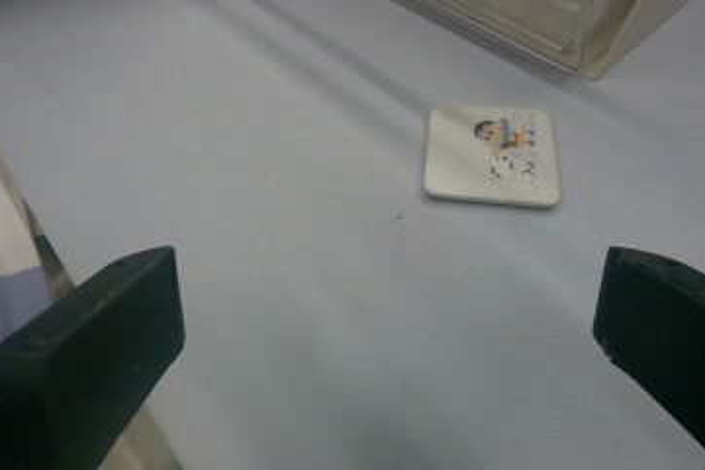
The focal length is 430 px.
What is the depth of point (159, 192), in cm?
20.2
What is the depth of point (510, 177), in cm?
18.9
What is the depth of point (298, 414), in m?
0.146
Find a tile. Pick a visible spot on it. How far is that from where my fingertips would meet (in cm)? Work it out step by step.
Where the fingertips would meet: pixel (383, 259), depth ~ 11.2 cm
Tile: pixel (492, 153), depth ~ 19.6 cm
Forward = object depth - fingertip depth = 19.6 - 11.2 = 8.4 cm
Right of the fingertips ~ 5.7 cm
Down from the fingertips ~ -4.4 cm
Distance = sqrt(forward**2 + right**2 + down**2) = sqrt(8.4**2 + 5.7**2 + (-4.4)**2) = 11.1 cm
